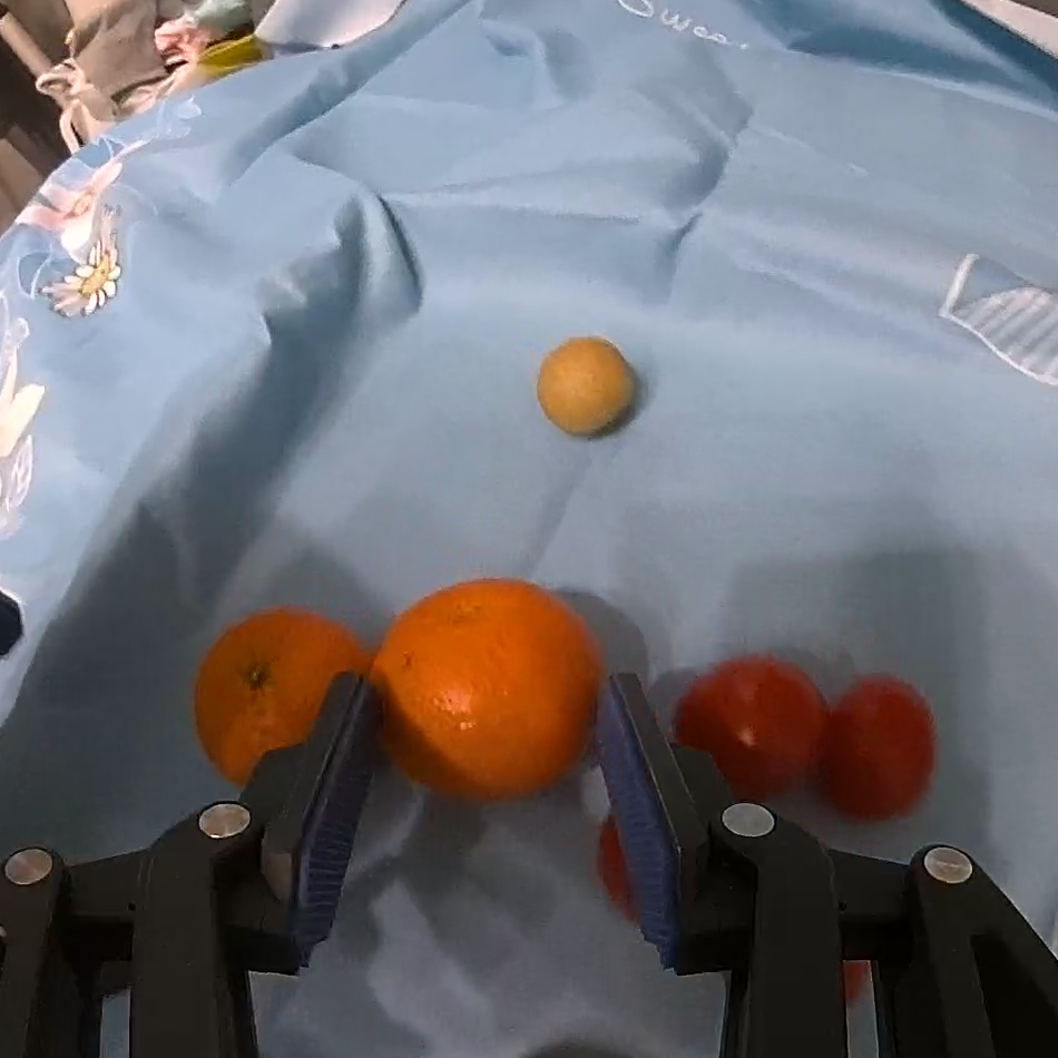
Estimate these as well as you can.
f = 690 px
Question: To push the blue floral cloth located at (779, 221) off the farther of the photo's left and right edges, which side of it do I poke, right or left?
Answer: right

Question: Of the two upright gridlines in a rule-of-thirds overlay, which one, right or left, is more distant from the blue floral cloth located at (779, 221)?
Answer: left

